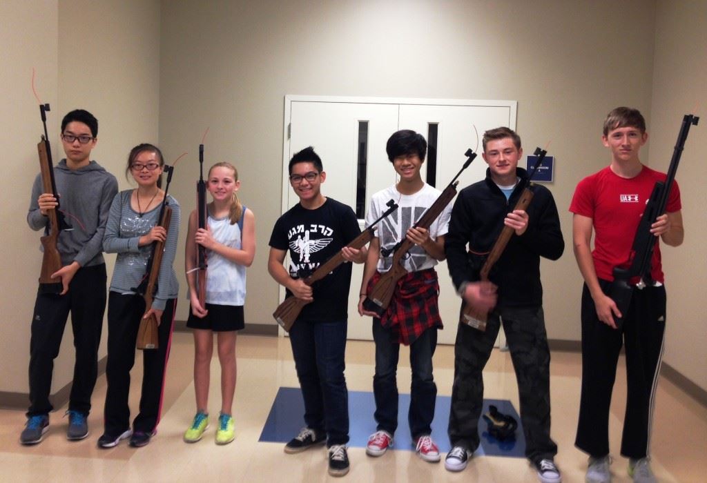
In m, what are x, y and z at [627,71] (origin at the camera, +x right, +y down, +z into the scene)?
(2.01, -1.25, 4.56)

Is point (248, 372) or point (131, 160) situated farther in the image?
point (248, 372)

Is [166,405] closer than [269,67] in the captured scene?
Yes

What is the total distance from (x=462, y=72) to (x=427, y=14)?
51 cm

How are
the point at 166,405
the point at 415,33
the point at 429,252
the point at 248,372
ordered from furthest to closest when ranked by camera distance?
1. the point at 415,33
2. the point at 248,372
3. the point at 166,405
4. the point at 429,252

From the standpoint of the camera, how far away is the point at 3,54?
9.82 ft

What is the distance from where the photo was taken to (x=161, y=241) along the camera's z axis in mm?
2604

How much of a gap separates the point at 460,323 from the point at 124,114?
2730 millimetres

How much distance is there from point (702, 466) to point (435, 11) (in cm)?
344

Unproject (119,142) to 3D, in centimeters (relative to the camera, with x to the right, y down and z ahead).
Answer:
(-151, -64, 403)

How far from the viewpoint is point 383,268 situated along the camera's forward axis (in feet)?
8.70

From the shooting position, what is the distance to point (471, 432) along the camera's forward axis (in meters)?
2.65

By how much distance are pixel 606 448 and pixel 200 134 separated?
11.7ft

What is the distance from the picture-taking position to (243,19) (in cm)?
468

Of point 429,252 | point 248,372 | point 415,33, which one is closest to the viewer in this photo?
point 429,252

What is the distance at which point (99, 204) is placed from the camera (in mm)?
2809

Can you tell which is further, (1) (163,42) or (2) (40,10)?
(1) (163,42)

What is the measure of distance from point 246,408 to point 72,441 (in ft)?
2.81

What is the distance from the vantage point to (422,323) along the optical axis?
260cm

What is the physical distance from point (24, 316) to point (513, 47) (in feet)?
12.1

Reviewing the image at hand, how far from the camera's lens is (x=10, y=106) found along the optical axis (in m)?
3.02

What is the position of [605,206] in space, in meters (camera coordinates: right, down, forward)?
(0.99, -0.14, 2.45)

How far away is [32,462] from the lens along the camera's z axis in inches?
101
